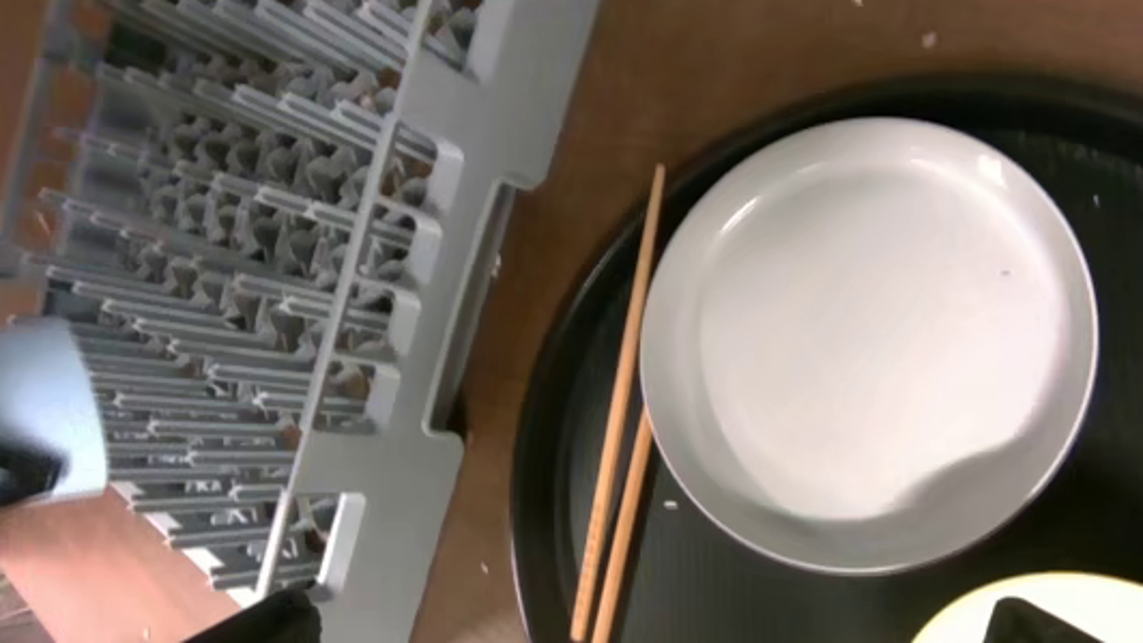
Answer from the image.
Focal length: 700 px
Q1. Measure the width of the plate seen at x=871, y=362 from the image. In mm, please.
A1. 184 millimeters

